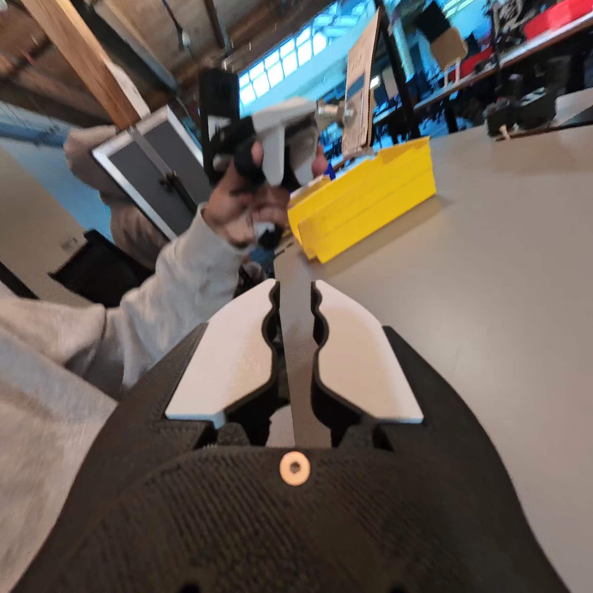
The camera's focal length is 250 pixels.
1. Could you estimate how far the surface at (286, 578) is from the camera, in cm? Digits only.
4
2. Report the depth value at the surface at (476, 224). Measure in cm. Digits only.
35
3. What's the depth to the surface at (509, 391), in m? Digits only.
0.17
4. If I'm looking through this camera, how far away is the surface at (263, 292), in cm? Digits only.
11
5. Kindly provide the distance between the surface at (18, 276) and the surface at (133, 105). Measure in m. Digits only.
2.44
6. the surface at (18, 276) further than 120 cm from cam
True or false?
true
